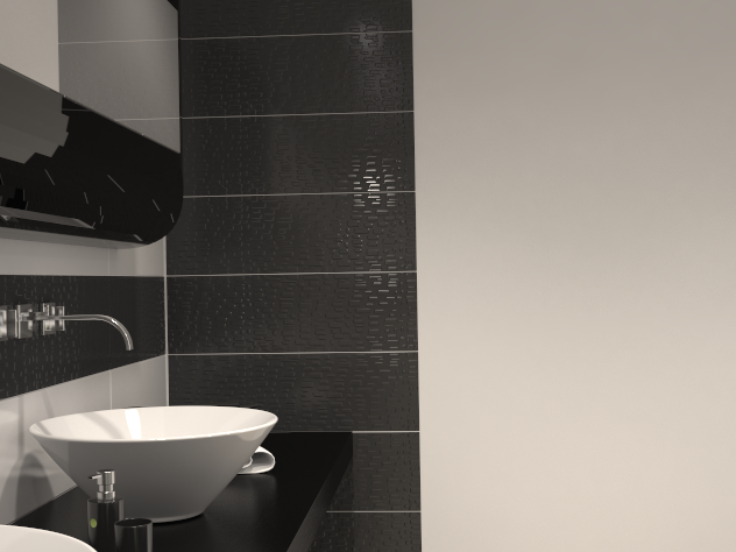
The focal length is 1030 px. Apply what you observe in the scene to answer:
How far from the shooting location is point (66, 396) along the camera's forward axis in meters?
2.67

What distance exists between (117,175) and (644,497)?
219 centimetres

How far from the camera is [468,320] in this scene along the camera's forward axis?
3603 millimetres

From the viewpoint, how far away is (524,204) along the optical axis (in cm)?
359

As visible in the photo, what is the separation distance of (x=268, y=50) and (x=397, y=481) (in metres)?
1.58

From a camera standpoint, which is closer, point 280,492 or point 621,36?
point 280,492

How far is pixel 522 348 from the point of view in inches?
141

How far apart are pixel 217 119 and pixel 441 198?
84cm

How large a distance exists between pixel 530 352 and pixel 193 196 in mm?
1307

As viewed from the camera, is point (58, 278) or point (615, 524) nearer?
point (58, 278)

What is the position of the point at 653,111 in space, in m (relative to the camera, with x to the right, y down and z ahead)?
(0.98, -0.57, 3.56)

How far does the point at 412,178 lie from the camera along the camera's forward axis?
3.61m

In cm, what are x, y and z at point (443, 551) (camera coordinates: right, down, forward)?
(26, 96, 361)

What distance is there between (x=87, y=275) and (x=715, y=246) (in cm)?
209

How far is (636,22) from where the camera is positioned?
11.7ft

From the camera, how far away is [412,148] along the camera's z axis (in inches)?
142

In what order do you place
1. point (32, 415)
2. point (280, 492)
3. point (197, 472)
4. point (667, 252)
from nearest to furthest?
1. point (197, 472)
2. point (32, 415)
3. point (280, 492)
4. point (667, 252)

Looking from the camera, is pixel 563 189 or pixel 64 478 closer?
pixel 64 478

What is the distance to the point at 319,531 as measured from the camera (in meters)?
3.63

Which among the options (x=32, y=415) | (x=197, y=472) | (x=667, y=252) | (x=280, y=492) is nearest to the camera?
(x=197, y=472)

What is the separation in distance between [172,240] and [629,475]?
5.89 feet

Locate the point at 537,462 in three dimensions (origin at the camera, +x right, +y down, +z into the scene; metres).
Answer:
(0.59, 0.65, 3.59)

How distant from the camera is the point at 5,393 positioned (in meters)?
2.29
